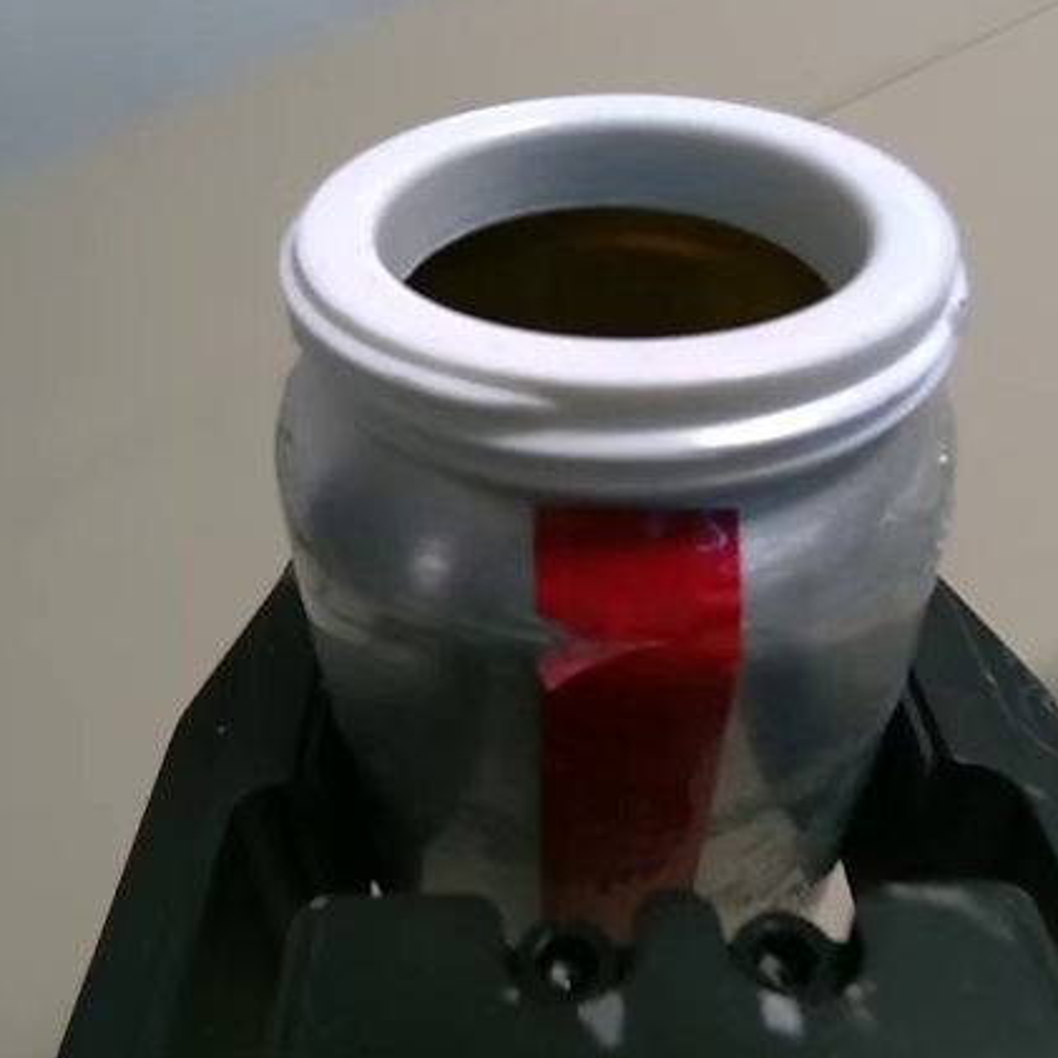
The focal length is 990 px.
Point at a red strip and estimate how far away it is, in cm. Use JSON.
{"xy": [642, 596], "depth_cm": 6.2}
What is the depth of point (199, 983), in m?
0.066
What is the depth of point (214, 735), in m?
0.082
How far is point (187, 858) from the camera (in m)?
0.072
